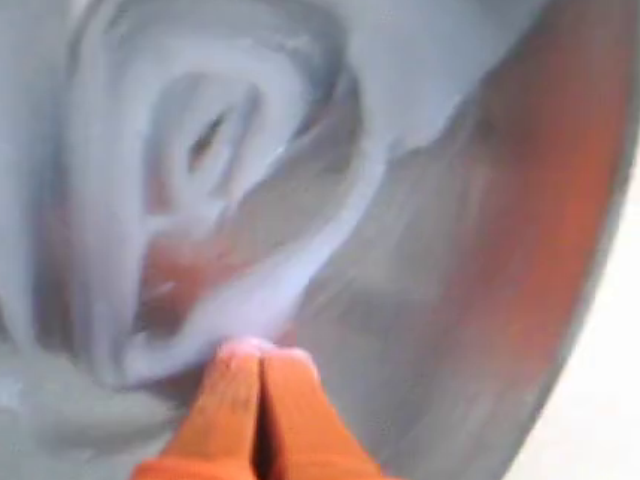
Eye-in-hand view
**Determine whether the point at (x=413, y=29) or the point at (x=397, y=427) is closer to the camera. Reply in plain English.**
That would be the point at (x=413, y=29).

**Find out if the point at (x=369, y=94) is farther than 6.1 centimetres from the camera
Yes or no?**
yes

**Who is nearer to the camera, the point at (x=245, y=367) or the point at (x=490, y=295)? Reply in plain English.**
The point at (x=245, y=367) is closest.

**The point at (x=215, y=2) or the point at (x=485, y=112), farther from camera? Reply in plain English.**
The more distant is the point at (x=485, y=112).

